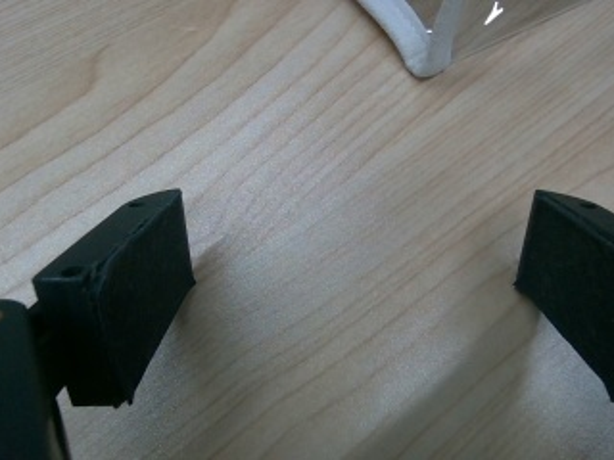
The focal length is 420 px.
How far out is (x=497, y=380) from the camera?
0.315 feet

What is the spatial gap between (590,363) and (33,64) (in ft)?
0.57

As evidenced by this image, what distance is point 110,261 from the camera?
67 mm

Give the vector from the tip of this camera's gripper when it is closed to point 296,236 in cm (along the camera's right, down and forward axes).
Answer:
(-1.4, 0.6, 0.5)

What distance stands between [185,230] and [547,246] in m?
0.08

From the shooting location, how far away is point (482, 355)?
9.8 centimetres

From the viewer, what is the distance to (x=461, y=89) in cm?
12.9

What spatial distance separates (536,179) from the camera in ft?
0.38

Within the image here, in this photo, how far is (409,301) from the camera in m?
0.10

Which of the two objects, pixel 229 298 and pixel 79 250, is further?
pixel 229 298

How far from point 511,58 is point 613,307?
9.5 cm

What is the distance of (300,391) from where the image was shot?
97 millimetres

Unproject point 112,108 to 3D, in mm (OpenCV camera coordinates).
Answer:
(-60, -37, 131)

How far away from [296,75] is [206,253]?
0.06 m

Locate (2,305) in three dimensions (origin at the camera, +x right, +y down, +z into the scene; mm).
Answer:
(-48, 12, 68)

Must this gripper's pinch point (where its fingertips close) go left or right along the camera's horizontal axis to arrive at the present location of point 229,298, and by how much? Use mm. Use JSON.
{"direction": "left", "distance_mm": 30}

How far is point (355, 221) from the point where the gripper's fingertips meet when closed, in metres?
0.007

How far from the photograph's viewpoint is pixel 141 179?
121mm

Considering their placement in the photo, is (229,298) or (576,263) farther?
(229,298)

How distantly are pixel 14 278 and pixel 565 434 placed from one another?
0.459ft

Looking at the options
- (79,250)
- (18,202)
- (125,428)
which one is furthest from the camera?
(18,202)

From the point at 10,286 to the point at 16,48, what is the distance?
8.2 centimetres

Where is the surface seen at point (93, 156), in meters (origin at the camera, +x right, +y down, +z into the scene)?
(-0.062, -0.022, 0.125)

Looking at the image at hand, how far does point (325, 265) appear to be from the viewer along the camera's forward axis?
0.11 metres

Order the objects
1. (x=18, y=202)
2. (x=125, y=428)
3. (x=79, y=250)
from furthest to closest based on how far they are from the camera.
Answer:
1. (x=18, y=202)
2. (x=125, y=428)
3. (x=79, y=250)

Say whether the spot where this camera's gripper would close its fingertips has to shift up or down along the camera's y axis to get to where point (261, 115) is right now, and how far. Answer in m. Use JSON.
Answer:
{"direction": "up", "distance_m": 0.030}
